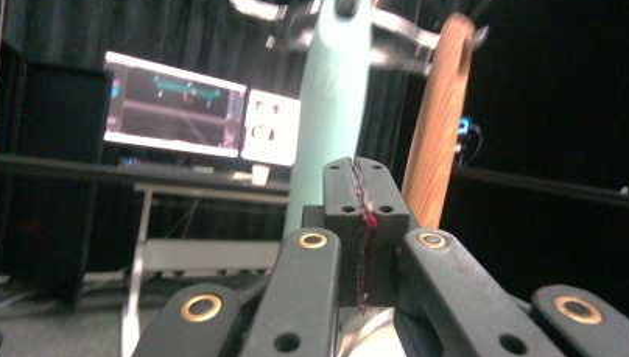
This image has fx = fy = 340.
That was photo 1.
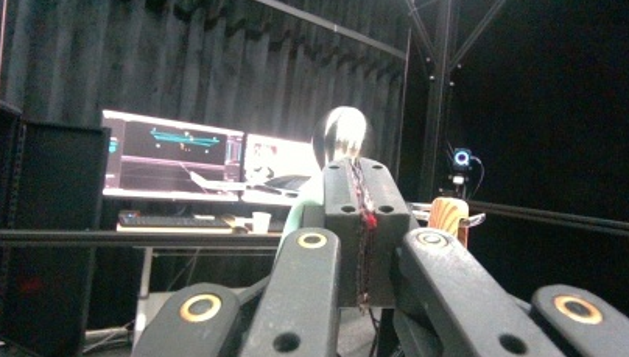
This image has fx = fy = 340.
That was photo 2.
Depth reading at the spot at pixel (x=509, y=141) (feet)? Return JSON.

{"estimate_ft": 4.3}

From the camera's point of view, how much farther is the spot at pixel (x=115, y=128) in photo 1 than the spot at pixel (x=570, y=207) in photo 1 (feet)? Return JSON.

{"estimate_ft": 0.9}

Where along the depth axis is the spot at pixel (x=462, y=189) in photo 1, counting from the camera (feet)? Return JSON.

{"estimate_ft": 4.8}

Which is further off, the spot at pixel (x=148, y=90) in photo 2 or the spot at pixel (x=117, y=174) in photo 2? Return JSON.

{"estimate": "spot at pixel (x=148, y=90) in photo 2"}

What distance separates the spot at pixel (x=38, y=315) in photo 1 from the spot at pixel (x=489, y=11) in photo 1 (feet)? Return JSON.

{"estimate_ft": 7.8}

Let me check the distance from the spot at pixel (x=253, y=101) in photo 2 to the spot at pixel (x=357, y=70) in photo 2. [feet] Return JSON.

{"estimate_ft": 2.7}

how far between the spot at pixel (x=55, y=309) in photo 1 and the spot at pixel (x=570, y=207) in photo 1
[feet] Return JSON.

{"estimate_ft": 7.2}

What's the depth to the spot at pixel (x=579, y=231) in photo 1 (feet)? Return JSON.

{"estimate_ft": 3.6}

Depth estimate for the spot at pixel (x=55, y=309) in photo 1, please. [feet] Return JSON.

{"estimate_ft": 5.3}

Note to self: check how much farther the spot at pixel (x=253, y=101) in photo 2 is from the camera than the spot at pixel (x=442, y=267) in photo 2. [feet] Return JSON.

{"estimate_ft": 6.6}

